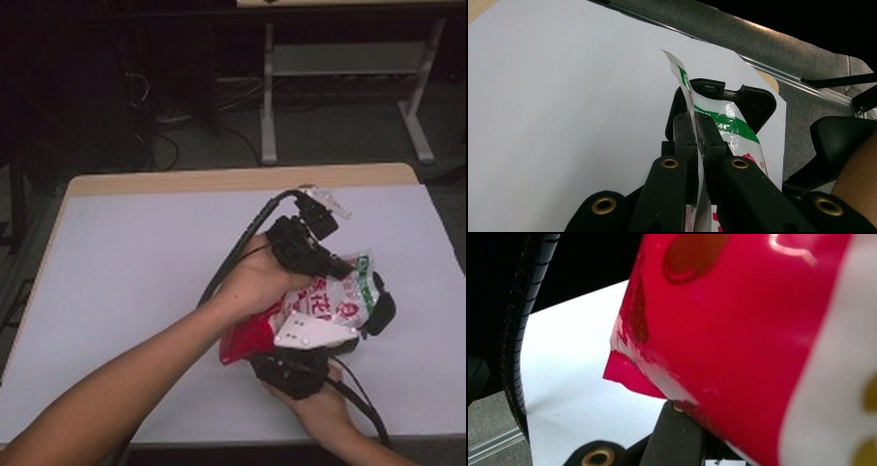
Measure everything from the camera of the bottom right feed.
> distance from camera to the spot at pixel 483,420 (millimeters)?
1228 millimeters
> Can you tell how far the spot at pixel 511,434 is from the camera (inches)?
44.9 inches
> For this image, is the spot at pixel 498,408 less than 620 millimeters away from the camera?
no
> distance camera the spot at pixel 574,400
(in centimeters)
24.6 centimeters
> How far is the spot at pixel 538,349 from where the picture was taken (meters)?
0.327 meters
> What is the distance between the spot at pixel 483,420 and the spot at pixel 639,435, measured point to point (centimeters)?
132.4 centimeters
